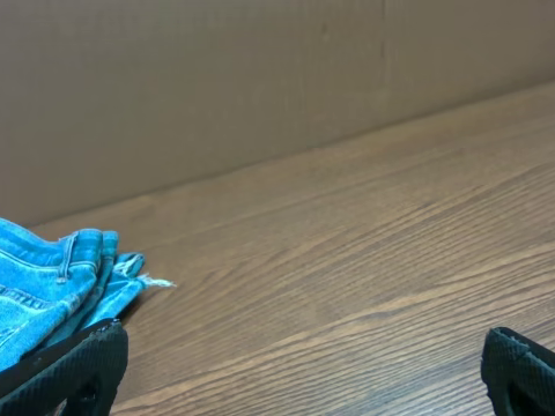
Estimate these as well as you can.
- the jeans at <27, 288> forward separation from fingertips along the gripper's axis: 20.7 centimetres
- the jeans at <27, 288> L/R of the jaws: left
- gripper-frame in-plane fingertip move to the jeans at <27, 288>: left 26.1 centimetres / down 14.7 centimetres
